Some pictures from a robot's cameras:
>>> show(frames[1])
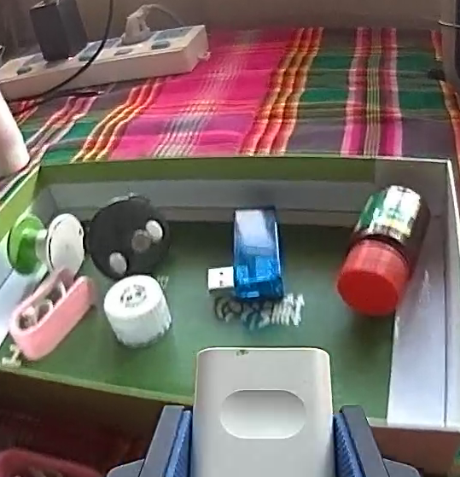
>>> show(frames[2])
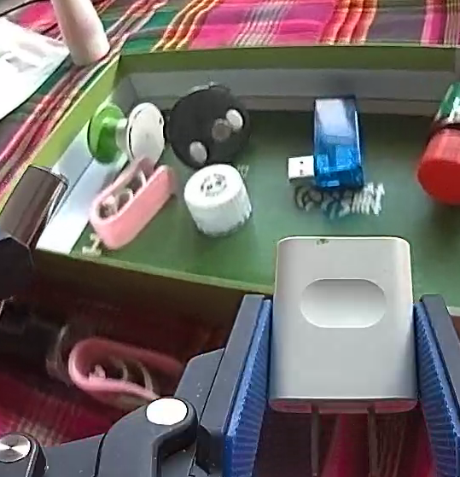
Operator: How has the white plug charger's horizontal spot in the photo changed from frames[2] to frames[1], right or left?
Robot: left
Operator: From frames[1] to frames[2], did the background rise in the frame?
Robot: yes
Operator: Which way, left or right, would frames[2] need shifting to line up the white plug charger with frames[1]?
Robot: left
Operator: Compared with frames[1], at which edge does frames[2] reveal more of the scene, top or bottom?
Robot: bottom
